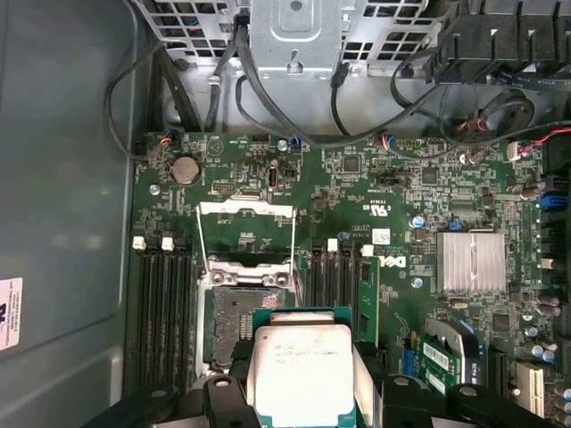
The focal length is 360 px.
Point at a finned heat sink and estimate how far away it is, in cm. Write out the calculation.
Location: (468, 261)
Endpoints: (438, 261), (504, 261)
Size in the image = 504 − 438 = 66 px
Actual size ≈ 4.5 cm
Depth = focal length × actual size ÷ size in the image = 360 × 4.5 ÷ 66 = 24.5 cm
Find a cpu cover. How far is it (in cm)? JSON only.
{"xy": [246, 208], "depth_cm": 26.1}
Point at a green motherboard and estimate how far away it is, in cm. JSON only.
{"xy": [376, 193], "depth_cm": 26.2}
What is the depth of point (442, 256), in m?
0.250
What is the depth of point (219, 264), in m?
0.250
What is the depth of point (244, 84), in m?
0.284
